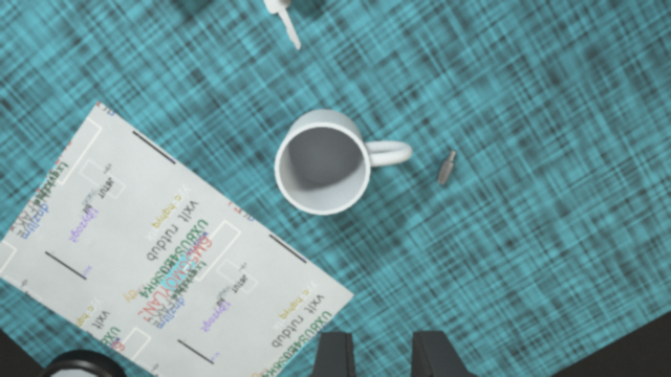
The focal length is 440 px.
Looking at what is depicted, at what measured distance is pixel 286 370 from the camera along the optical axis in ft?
1.54

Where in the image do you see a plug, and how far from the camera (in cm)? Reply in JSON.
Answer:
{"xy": [446, 168], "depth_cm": 39.4}

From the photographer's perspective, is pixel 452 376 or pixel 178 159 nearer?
pixel 452 376

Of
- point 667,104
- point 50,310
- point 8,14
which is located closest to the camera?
point 8,14

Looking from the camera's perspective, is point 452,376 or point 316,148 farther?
point 316,148

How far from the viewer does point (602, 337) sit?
460mm

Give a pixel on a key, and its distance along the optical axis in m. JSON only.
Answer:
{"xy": [282, 12], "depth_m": 0.363}

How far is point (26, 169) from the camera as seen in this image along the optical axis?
40.3 cm

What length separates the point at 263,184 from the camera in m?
0.41

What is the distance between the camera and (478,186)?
0.41 m

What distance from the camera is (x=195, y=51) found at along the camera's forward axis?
37.4cm

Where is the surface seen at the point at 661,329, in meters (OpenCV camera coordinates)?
(1.039, 0.450, 1.409)

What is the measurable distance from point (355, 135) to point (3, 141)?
32.2cm

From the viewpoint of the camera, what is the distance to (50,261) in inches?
16.92

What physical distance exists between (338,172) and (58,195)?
261mm

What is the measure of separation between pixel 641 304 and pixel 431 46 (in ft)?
1.11

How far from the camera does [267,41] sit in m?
0.37

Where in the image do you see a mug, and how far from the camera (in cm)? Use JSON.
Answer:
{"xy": [329, 161], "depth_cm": 39.9}

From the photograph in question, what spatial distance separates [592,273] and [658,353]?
1354mm

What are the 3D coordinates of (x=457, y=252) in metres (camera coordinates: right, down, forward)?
(0.119, 0.063, 0.430)
